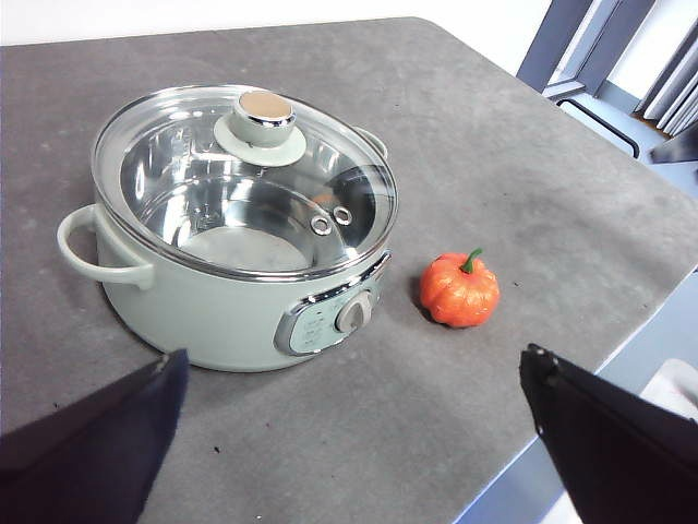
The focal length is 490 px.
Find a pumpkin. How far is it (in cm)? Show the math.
Location: (460, 290)
Edge pixels: (419, 292), (498, 289)
Apparent size = √((498 - 419)² + (292 - 289)²) = 79 px
True size ≈ 8.3 cm
Depth = focal length × true size / apparent size = 490 × 8.3 / 79 = 51.5 cm
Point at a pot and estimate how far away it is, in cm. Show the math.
Location: (224, 295)
Edge pixels: (92, 168), (380, 287)
Apparent size = √((380 - 92)² + (287 - 168)²) = 312 px
True size ≈ 23.1 cm
Depth = focal length × true size / apparent size = 490 × 23.1 / 312 = 36.3 cm
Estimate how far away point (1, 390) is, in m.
0.37
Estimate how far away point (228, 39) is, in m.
0.85
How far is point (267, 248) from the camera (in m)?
0.52
